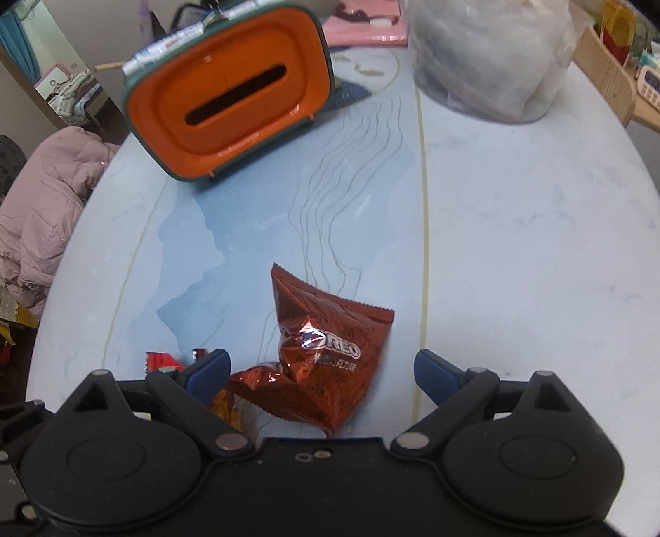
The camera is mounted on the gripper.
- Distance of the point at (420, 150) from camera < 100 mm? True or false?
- false
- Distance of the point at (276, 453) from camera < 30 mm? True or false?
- false
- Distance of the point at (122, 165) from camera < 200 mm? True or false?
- false
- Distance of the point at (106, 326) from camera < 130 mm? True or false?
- false
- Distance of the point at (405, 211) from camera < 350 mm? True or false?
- true
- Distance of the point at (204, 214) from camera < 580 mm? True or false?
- true
